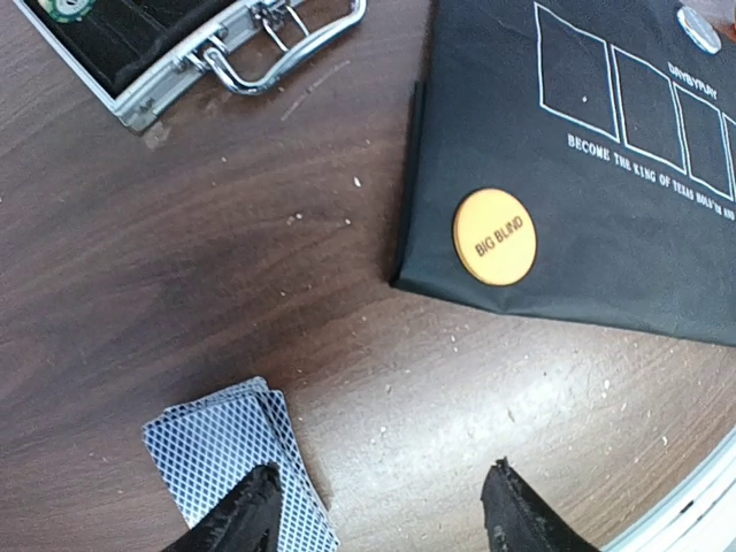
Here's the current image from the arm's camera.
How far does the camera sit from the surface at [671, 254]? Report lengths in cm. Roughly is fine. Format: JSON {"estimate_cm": 21}
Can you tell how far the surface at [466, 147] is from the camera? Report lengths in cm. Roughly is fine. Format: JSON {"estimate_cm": 19}
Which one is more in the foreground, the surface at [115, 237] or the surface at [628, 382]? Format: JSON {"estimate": "surface at [115, 237]"}
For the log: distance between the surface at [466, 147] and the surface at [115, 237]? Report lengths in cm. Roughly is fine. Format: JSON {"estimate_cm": 19}
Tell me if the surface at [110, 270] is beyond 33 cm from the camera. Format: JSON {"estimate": false}
